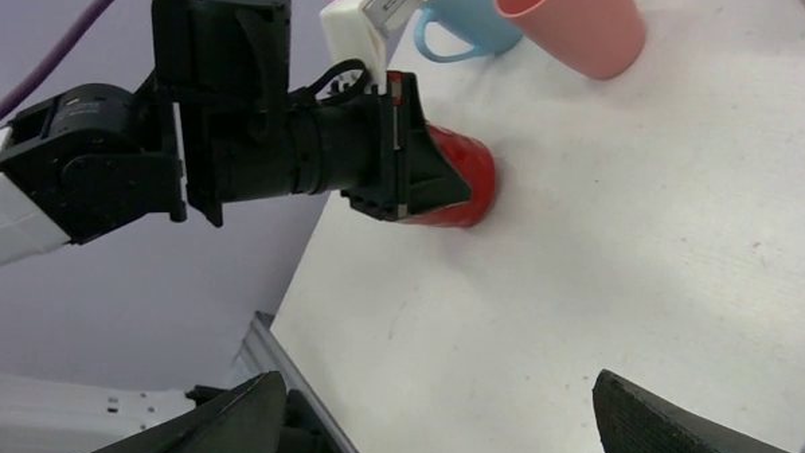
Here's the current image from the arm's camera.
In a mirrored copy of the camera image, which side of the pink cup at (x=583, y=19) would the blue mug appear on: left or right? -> right
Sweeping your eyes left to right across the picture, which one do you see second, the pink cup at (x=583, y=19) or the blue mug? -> the pink cup
